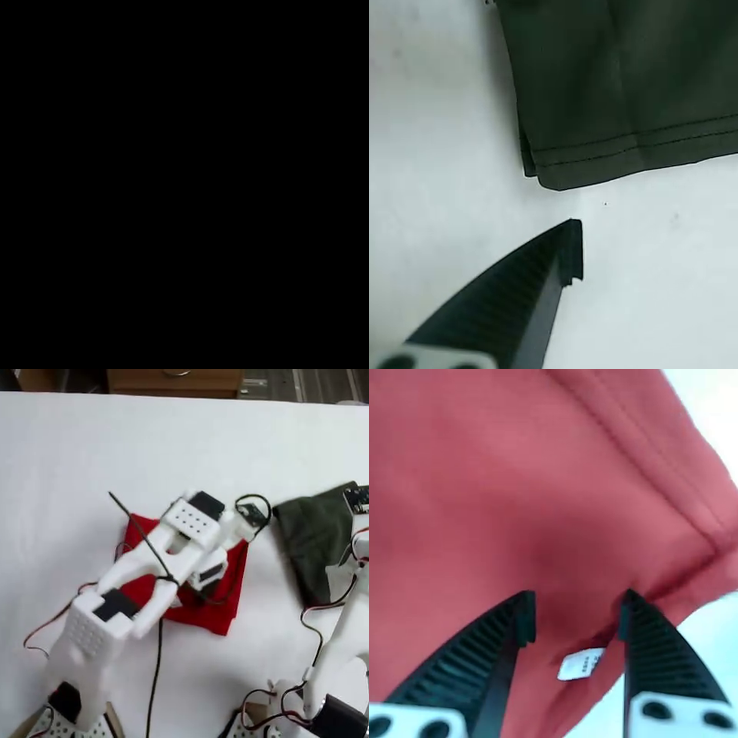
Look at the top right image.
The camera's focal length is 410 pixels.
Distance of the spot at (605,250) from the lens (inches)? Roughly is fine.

The distance from the camera to the spot at (605,250) is 8 inches.

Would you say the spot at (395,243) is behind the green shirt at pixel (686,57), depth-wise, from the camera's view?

Yes

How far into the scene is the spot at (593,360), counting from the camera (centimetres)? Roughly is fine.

Along the camera's viewing axis, the spot at (593,360) is 22 centimetres out.

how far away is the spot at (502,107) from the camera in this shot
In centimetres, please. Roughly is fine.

Measured from the camera, the spot at (502,107) is 19 centimetres away.

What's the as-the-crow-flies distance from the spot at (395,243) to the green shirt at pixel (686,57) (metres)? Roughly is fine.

Taking depth into account, the spot at (395,243) and the green shirt at pixel (686,57) are 0.16 metres apart.

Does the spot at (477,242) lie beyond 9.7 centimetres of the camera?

Yes

